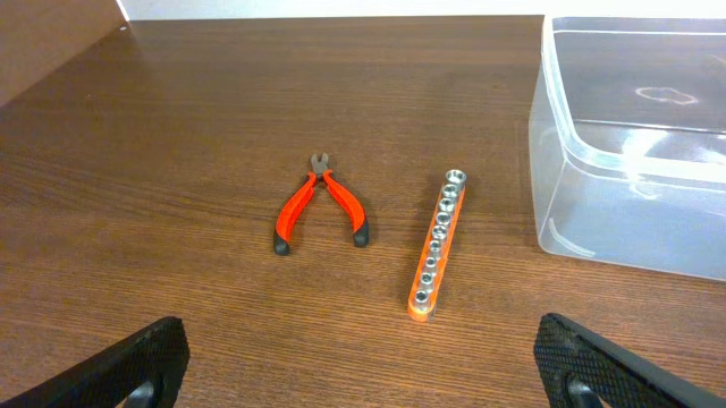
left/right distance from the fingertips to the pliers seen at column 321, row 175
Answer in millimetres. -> left: 37 millimetres
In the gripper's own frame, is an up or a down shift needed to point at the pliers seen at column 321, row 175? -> down
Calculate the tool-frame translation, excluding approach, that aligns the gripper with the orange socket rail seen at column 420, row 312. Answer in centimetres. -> right: 3.5 centimetres; down: 8.7 centimetres
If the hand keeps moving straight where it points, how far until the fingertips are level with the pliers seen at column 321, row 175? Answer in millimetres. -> 229 millimetres
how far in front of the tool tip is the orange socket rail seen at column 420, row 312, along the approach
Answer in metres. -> 0.104 metres
